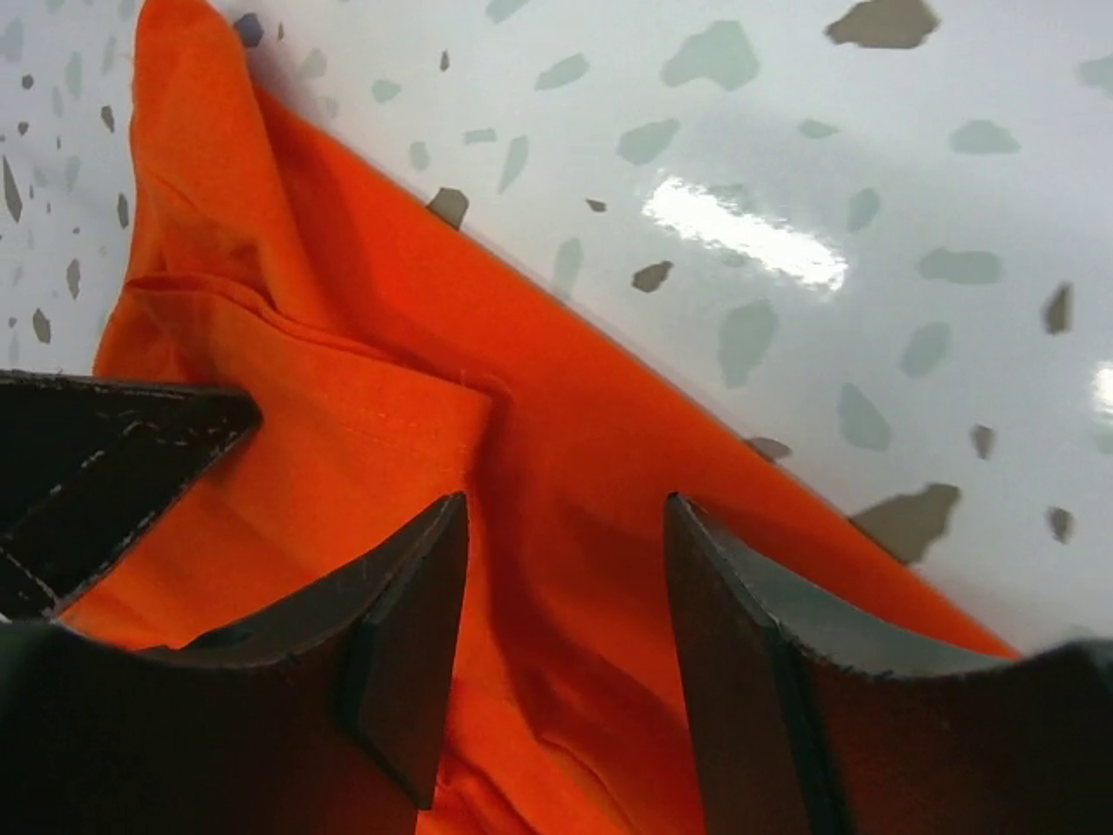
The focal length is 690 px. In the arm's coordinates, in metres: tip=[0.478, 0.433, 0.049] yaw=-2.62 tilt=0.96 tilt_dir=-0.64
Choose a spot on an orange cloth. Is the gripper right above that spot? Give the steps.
Orange cloth: pixel (411, 373)
Going straight down, the gripper lands at: (608, 499)
Error right in the image ≈ -0.047 m
Error up in the image ≈ 0.032 m
Image right, in the arm's axes = (cos(yaw), sin(yaw)) = (cos(-2.62), sin(-2.62)) = (-0.867, -0.498)
Image up, in the arm's axes = (-sin(yaw), cos(yaw)) = (0.498, -0.867)
Move = error right × image right + error up × image up = -0.047 × (-0.867, -0.498) + 0.032 × (0.498, -0.867) = (0.057, -0.004) m
Goal = tip + move = (0.478, 0.433) + (0.057, -0.004) = (0.535, 0.429) m
Distance to move = √(0.057² + (-0.004)²) = 0.057 m
Lined up (within 0.02 m)? 0.057 ≥ 0.02, so no
